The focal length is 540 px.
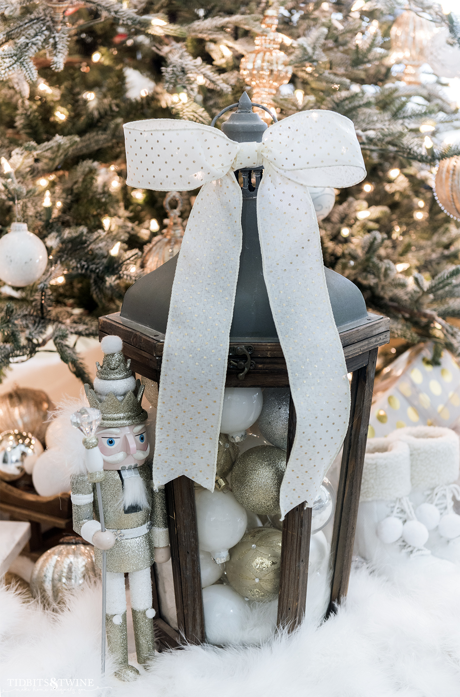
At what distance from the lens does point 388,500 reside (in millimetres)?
1029

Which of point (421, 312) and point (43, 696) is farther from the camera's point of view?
point (421, 312)

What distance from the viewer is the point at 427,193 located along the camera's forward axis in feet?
5.13

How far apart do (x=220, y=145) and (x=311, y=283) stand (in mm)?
198

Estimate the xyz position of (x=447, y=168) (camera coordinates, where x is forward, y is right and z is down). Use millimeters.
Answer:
(1062, 428, -354)

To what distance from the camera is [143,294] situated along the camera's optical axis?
74 cm

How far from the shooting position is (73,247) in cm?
114

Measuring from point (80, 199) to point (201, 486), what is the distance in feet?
2.66

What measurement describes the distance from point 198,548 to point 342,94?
0.93 meters

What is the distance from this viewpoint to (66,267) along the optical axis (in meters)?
1.14

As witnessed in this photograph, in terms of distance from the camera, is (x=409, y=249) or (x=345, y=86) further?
(x=409, y=249)

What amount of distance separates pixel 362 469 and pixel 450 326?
596mm

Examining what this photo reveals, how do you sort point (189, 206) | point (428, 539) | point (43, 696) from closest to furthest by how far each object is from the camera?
point (43, 696) → point (428, 539) → point (189, 206)

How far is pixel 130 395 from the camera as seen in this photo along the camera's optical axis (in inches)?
28.1

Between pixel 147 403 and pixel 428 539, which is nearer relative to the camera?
pixel 147 403

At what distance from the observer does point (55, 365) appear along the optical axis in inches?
66.3

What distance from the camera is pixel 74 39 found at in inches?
52.6

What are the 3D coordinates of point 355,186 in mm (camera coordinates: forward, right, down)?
(1522, 353, -457)

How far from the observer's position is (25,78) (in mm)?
972

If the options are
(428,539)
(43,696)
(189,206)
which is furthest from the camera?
(189,206)

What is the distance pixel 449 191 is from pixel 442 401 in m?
0.52

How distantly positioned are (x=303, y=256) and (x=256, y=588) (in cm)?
48

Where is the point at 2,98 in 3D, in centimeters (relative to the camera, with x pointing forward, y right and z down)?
(130, -55, -60)
